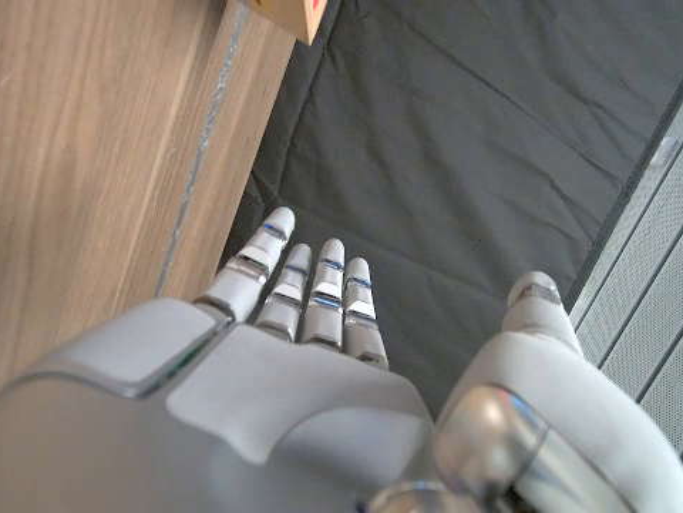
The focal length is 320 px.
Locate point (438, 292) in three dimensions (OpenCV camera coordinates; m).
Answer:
(0.231, 0.079, 0.725)

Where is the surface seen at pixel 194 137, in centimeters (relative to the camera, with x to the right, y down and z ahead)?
(-15.6, -11.7, 35.3)

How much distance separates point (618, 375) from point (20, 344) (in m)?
1.729

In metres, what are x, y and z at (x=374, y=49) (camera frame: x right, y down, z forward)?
(0.067, -0.369, 0.620)

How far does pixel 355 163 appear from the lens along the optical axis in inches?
25.79

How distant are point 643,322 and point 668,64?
3.176ft

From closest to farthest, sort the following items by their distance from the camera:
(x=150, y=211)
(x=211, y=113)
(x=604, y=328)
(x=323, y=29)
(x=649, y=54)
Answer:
(x=150, y=211) → (x=211, y=113) → (x=323, y=29) → (x=649, y=54) → (x=604, y=328)

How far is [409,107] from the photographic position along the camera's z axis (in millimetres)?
645

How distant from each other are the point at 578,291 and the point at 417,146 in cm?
53.7

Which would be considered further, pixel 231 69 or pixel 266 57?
pixel 266 57

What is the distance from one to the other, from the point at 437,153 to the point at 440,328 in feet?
1.219

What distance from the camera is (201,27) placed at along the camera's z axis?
0.290 m

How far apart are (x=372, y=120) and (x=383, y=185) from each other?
0.398ft

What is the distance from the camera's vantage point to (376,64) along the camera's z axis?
62.5 centimetres

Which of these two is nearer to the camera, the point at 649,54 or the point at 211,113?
the point at 211,113

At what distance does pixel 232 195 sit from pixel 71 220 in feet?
1.175

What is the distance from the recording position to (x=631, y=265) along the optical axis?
132.7cm

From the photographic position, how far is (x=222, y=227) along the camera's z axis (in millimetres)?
588

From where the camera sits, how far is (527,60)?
65.2 cm

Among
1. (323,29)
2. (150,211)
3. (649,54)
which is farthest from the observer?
(649,54)

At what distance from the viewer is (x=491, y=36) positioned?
0.636m

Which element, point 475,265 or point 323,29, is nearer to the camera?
point 323,29

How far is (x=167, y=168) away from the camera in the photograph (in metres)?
0.324
